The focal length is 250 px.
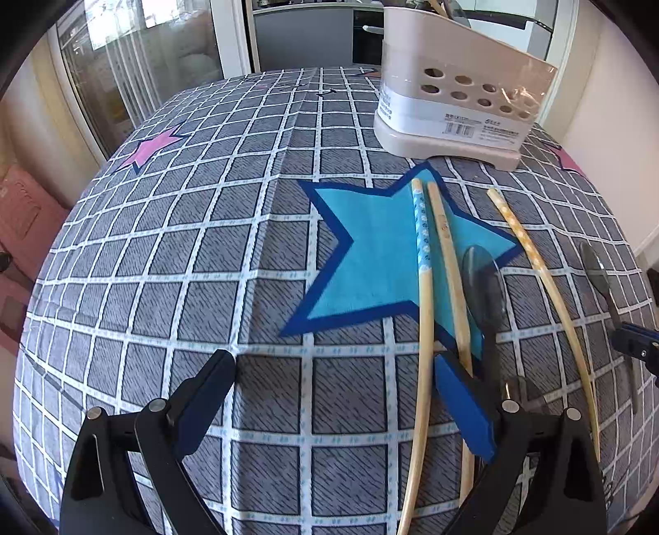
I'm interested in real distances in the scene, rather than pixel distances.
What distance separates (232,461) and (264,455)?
0.055ft

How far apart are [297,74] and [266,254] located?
0.41 meters

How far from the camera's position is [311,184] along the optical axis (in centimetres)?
17.5

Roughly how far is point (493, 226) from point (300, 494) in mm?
203

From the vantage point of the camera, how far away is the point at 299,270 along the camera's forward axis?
140 mm

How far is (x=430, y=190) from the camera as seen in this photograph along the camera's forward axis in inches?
6.59

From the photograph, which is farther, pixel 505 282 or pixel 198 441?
pixel 505 282

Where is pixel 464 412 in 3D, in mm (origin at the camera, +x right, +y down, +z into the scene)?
(49, 48, 75)

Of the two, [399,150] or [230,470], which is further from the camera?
[399,150]

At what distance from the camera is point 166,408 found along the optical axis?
0.208 feet

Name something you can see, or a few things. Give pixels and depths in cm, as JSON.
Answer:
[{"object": "yellow-dotted chopstick", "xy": [531, 255], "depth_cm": 14.1}, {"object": "plain chopstick", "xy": [447, 247], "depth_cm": 14.1}, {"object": "beige utensil holder", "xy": [453, 103], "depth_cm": 14.5}, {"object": "blue-patterned chopstick", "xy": [424, 288], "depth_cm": 12.9}, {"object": "grey checked cloth", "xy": [205, 247], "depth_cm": 14.9}]

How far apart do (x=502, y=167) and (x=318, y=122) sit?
0.20 meters

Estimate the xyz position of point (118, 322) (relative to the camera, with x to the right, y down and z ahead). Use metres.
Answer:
(-0.142, 0.027, 0.123)

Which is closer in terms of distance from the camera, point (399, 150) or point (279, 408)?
point (279, 408)

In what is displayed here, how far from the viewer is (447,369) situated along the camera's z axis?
3.77 inches

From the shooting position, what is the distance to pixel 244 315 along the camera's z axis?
12.6 cm

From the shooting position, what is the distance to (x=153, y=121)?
0.29 meters

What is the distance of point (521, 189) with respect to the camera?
7.13 inches
